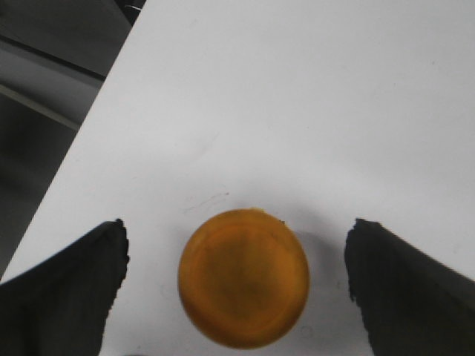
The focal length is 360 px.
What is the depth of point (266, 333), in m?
0.10
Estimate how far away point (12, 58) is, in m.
1.07
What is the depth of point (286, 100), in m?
0.19
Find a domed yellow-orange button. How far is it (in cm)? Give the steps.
Pixel: (243, 272)
Opposite edges: (178, 287), (308, 270)
Size in pixels = sqrt((308 - 178)^2 + (287 - 270)^2) = 131 px
True size ≈ 3.8 cm
Depth = focal length * true size / size in pixels = 360 * 3.8 / 131 = 10.4 cm
